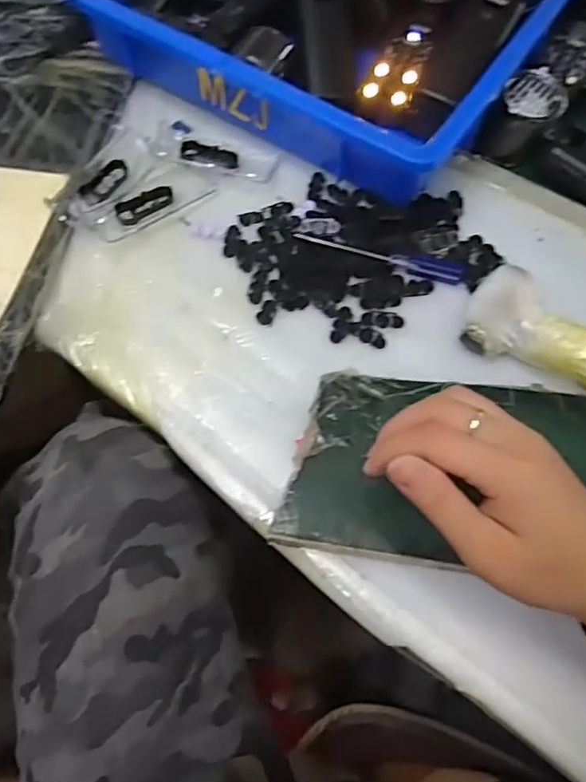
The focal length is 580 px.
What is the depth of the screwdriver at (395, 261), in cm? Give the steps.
Edges: (296, 232), (466, 283)
Actual size across the view: about 13.1 cm
Apparent size = sqrt((466 - 296)^2 + (283 - 232)^2) = 177 px
Depth = focal length * actual size / apparent size = 580 * 13.1 / 177 = 42.9 cm
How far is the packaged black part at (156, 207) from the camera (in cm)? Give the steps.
Edges: (98, 231), (203, 180)
Actual size across the view: about 9.4 cm
Apparent size = sqrt((203 - 98)^2 + (231 - 180)^2) = 117 px
Depth = focal length * actual size / apparent size = 580 * 9.4 / 117 = 46.6 cm
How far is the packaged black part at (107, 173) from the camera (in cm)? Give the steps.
Edges: (147, 139), (68, 219)
Actual size across the view: about 9.3 cm
Apparent size = sqrt((147 - 68)^2 + (219 - 139)^2) = 112 px
Depth = focal length * actual size / apparent size = 580 * 9.3 / 112 = 48.2 cm
